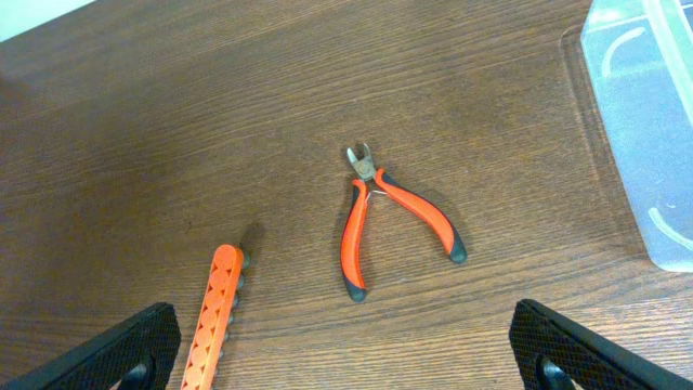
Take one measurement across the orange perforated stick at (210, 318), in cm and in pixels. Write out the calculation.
Physical size ≈ 2.1 cm
Edge pixels: (199, 315), (228, 323)
Size in the image = √((228 − 199)² + (323 − 315)²) = 30 px
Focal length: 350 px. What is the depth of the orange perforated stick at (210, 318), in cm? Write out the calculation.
Depth = focal length × physical size / size in the image = 350 × 2.1 / 30 = 24.5 cm
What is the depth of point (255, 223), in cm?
27.9
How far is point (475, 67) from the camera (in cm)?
25.7
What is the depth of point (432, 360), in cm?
21.5
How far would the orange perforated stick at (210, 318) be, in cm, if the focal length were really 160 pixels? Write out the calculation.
Depth = focal length × physical size / size in the image = 160 × 2.1 / 30 = 11.2 cm
